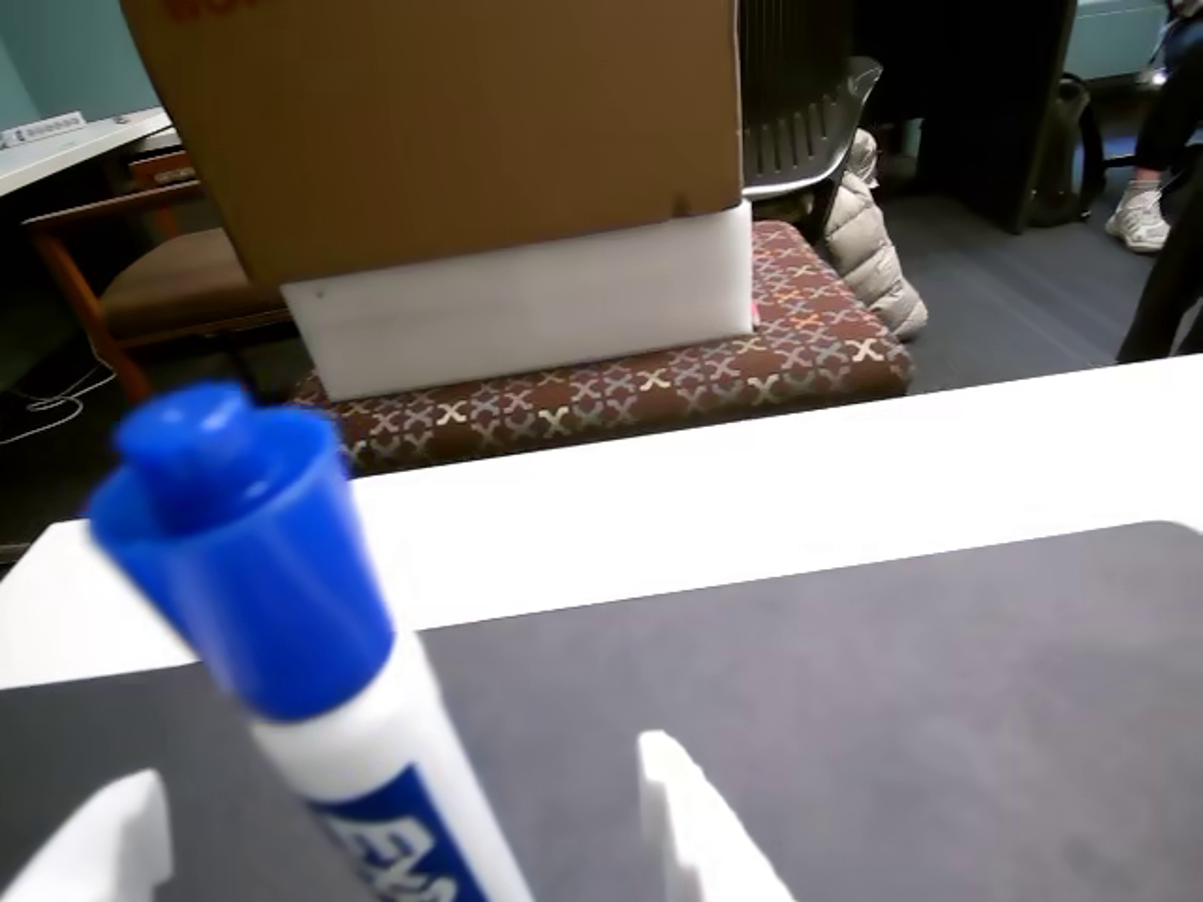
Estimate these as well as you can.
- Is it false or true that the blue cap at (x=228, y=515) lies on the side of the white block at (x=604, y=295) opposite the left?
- false
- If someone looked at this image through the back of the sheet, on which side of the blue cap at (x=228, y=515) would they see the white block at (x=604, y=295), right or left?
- left
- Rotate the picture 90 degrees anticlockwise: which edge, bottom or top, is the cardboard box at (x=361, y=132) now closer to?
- bottom
